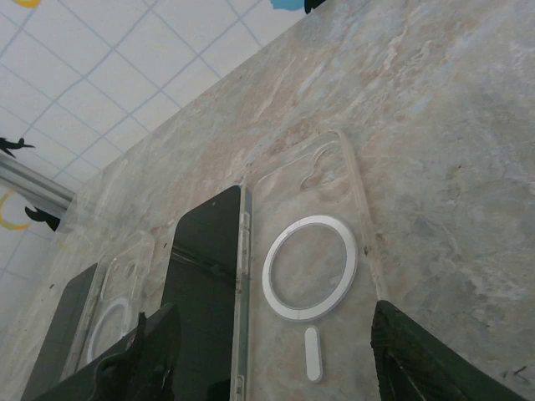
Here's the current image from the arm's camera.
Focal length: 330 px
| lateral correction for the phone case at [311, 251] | right |
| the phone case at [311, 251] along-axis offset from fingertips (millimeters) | 72 |
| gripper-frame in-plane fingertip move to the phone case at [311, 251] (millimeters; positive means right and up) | (18, -26) |
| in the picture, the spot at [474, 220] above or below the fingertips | above |
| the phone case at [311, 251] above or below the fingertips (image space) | above |
